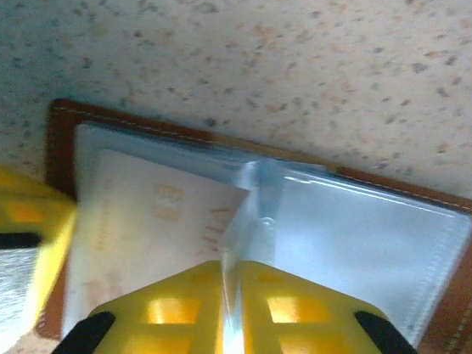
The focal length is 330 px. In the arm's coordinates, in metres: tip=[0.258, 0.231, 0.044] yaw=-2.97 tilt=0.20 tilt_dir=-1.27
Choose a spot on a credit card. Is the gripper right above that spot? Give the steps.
Credit card: pixel (150, 217)
Where the gripper would land: (232, 251)
Offset right in the image ~ -0.027 m
Offset up in the image ~ 0.009 m
Image right, in the arm's axes = (cos(yaw), sin(yaw)) = (cos(-2.97), sin(-2.97)) = (-0.985, -0.171)
Image up, in the arm's axes = (-sin(yaw), cos(yaw)) = (0.171, -0.985)
Move = offset right * image right + offset up * image up = -0.027 * (-0.985, -0.171) + 0.009 * (0.171, -0.985) = (0.028, -0.004) m
New position = tip + move = (0.258, 0.231) + (0.028, -0.004) = (0.286, 0.227) m
Length of the move = sqrt(0.028**2 + (-0.004)**2) = 0.028 m
Lined up (within 0.02 m)? 0.028 >= 0.02, so no
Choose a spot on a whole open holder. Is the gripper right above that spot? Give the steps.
Whole open holder: pixel (463, 286)
Where the gripper would land: (232, 251)
Offset right in the image ~ 0.087 m
Offset up in the image ~ -0.025 m
Image right, in the arm's axes = (cos(yaw), sin(yaw)) = (cos(-2.97), sin(-2.97)) = (-0.985, -0.171)
Image up, in the arm's axes = (-sin(yaw), cos(yaw)) = (0.171, -0.985)
Move = offset right * image right + offset up * image up = 0.087 * (-0.985, -0.171) + (-0.025) * (0.171, -0.985) = (-0.090, 0.010) m
New position = tip + move = (0.258, 0.231) + (-0.090, 0.010) = (0.168, 0.241) m
Length of the move = sqrt((-0.090)**2 + 0.010**2) = 0.091 m
Lined up (within 0.02 m)? 0.091 >= 0.02, so no
